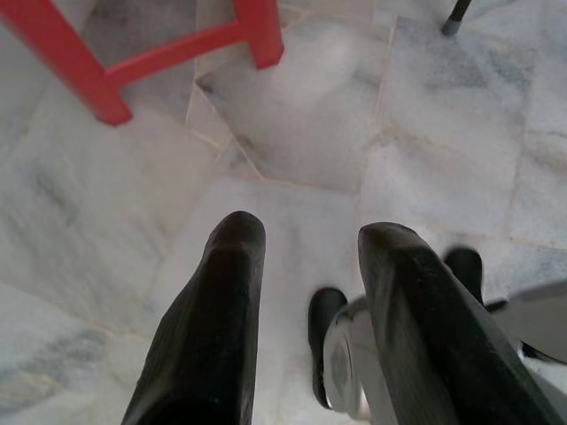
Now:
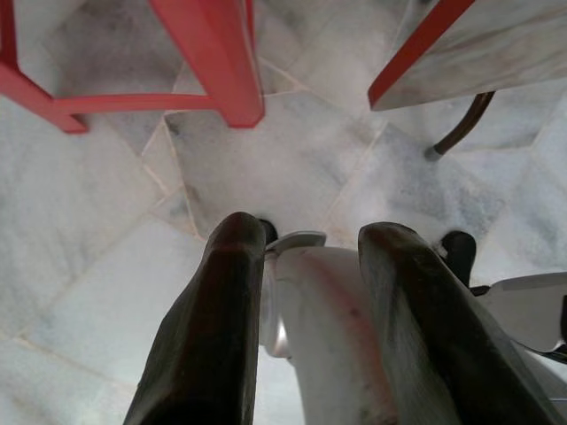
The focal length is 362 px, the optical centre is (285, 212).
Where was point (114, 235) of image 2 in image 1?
[185, 205]
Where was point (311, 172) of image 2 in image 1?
[344, 84]
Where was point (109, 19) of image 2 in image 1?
[118, 17]
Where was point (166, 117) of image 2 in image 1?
[196, 81]
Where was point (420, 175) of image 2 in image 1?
[445, 53]
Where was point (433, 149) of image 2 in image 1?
[450, 20]
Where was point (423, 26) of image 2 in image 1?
out of view
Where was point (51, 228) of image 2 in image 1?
[126, 218]
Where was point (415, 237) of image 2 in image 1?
on the gripper
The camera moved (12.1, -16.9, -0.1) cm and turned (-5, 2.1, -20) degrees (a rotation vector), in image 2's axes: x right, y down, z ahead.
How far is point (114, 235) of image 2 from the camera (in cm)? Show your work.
Same point in image 1: (185, 205)
Lens distortion: small
Corrected for the turn = (185, 205) rotated by (5, -2.1, 20) degrees = (184, 137)
Parallax in y = 137 - 235 = -98 px
Pixels from centre = 137 - 212 = -75 px
Depth = (focal length * move down - pixels from centre * move ahead) / parallax = (362 * (-16.9) - (-75) * (-0.1)) / (-98) = (-6117.8 - 7.5) / (-98) = -6125.3 / (-98) = 62.5 cm
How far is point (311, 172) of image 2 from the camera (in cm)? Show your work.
Same point in image 1: (344, 84)
Lens distortion: small
Corrected for the turn = (344, 84) rotated by (5, -2.1, 20) degrees = (379, 76)
Parallax in y = 76 - 172 = -96 px
Pixels from centre = 76 - 212 = -136 px
Depth = (focal length * move down - pixels from centre * move ahead) / parallax = (362 * (-16.9) - (-136) * (-0.1)) / (-96) = (-6117.8 - 13.6) / (-96) = -6131.4 / (-96) = 63.9 cm
